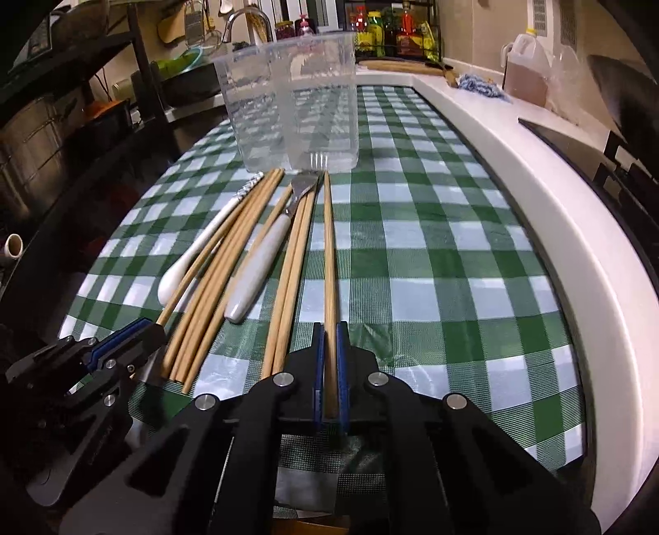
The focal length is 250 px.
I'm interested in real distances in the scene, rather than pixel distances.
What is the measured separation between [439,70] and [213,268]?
0.812 meters

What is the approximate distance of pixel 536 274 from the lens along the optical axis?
152mm

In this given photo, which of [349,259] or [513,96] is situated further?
[513,96]

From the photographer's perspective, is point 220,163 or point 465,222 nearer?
point 465,222

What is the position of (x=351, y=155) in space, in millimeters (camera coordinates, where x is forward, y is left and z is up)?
(257, -23, 125)

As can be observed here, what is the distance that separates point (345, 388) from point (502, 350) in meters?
0.111

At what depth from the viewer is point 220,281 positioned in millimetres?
173

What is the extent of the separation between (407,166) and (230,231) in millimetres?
201

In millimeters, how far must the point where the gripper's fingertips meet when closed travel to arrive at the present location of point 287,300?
45

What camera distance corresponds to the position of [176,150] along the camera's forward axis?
728 millimetres

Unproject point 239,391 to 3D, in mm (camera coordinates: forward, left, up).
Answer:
(127, 51, -70)

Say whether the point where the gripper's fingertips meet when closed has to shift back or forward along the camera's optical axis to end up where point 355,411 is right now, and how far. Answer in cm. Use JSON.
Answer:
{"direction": "back", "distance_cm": 6.1}

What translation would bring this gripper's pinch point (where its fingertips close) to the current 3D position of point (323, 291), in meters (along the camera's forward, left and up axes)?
(0.038, 0.005, 0.022)

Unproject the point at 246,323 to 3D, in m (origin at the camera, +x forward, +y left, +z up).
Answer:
(0.156, 0.054, -0.035)

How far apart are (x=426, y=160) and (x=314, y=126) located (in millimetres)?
139

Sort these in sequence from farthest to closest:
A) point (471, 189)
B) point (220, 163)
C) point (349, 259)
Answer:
point (220, 163) → point (471, 189) → point (349, 259)

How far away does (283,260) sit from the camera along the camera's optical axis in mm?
187

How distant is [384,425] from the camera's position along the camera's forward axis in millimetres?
65

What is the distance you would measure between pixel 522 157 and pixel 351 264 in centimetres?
19.5

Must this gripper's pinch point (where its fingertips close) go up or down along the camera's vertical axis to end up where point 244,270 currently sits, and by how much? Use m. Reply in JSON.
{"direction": "up", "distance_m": 0.036}

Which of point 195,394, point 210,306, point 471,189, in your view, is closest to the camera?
point 195,394

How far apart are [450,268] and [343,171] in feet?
0.529

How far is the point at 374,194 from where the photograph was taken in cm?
23.0

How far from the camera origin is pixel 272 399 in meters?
0.069

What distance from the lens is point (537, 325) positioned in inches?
5.02

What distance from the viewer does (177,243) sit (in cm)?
21.6

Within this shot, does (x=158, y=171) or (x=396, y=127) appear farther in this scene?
(x=158, y=171)
